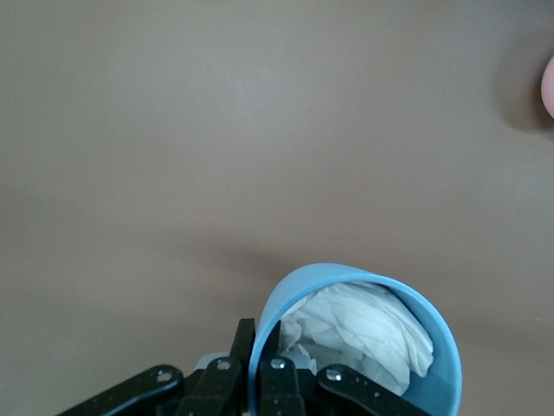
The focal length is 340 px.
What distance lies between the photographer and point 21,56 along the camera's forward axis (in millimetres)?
397

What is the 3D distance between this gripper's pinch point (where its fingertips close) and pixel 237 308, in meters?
0.317

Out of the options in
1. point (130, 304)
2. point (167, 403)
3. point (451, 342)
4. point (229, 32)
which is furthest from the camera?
point (130, 304)

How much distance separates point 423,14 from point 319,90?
166mm

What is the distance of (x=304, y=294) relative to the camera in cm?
13.4

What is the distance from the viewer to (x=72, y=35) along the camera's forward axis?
0.398 metres

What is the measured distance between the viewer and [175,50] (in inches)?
16.17

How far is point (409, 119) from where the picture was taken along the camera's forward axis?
0.448m

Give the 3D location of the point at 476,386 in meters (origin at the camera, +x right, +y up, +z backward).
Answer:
(0.309, -0.273, -0.521)

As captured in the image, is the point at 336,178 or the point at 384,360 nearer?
the point at 384,360

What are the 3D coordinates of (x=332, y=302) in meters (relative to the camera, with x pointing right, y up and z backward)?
(0.024, -0.042, -0.153)

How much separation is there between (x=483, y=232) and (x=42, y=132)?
0.606m

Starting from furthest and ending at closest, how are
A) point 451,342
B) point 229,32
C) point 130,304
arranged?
1. point 130,304
2. point 229,32
3. point 451,342

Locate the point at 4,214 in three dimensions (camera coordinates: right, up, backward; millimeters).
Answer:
(-349, -3, -423)

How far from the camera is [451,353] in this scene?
0.450ft

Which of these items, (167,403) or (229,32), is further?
(229,32)

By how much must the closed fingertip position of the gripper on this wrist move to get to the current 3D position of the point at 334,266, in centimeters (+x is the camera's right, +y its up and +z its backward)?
(3.8, 3.4, -0.7)

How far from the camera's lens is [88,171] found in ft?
1.390

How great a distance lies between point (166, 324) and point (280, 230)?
0.205 m

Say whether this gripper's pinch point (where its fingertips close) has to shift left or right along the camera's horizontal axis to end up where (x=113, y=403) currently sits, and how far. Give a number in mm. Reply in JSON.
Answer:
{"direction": "left", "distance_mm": 38}

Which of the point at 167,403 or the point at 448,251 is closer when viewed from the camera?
the point at 167,403

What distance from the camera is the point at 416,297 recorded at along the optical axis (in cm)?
13.6

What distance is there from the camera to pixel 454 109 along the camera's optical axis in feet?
1.480

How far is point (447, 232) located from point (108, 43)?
0.510m

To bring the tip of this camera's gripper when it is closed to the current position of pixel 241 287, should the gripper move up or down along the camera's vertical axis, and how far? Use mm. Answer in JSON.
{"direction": "down", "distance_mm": 42}

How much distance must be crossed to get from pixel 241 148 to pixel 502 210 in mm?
381

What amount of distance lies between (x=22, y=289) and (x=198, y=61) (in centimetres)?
37.4
